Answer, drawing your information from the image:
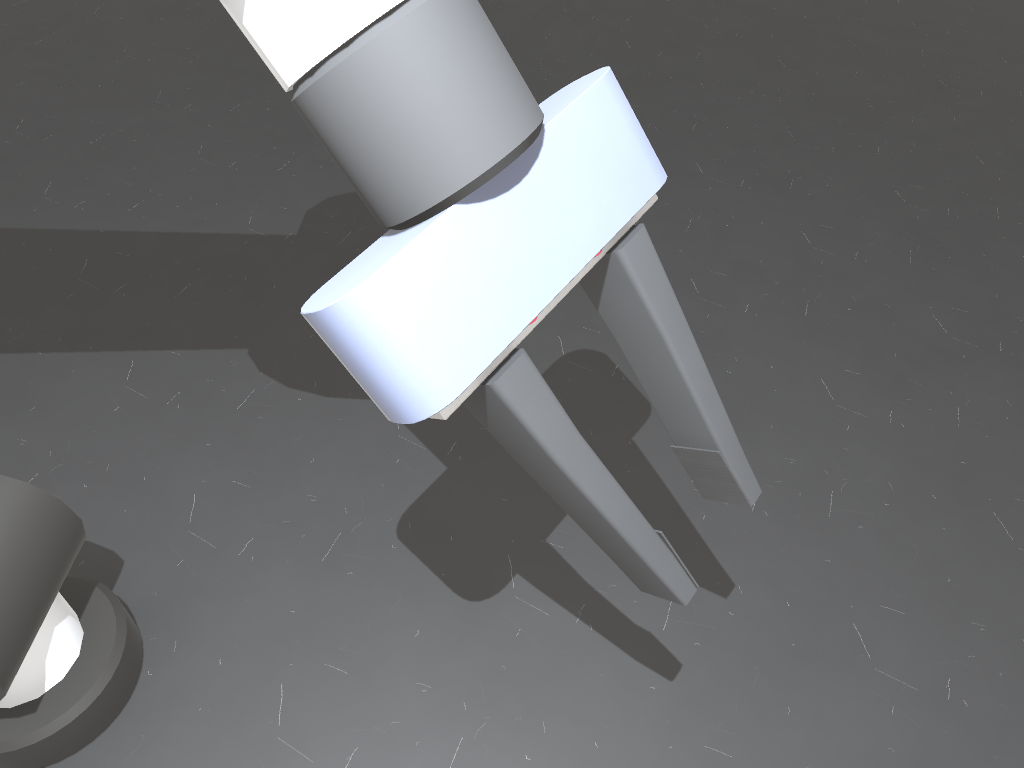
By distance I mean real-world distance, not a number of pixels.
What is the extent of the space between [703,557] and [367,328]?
0.364 meters

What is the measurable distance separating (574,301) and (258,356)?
0.274m

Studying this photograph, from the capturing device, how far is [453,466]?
21.07 inches

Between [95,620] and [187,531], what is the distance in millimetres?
89

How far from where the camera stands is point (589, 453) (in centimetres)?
23.9

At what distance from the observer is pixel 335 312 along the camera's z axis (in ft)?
0.628

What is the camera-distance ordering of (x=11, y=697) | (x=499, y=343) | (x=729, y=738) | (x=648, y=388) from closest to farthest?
1. (x=499, y=343)
2. (x=648, y=388)
3. (x=11, y=697)
4. (x=729, y=738)

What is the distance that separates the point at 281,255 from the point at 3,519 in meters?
0.404

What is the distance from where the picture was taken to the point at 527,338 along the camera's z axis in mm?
633

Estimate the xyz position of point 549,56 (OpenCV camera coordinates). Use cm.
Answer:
(5.2, -45.5, 103.9)

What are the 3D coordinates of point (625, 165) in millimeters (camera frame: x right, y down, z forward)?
(36, -70, 239)

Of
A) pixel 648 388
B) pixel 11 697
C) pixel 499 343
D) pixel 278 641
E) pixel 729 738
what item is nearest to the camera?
pixel 499 343

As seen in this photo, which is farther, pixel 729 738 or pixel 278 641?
pixel 278 641

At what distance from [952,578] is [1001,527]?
0.215ft

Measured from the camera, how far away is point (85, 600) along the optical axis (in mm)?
416

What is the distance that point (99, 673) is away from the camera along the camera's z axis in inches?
15.27

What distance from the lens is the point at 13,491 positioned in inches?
13.65

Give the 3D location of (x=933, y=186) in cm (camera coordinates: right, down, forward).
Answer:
(47.2, -22.1, 83.7)

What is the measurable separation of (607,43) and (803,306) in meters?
0.595

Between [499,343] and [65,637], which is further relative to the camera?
[65,637]

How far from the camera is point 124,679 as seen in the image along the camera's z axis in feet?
1.324

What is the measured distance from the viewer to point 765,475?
54.2 centimetres

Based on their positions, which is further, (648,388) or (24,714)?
(24,714)
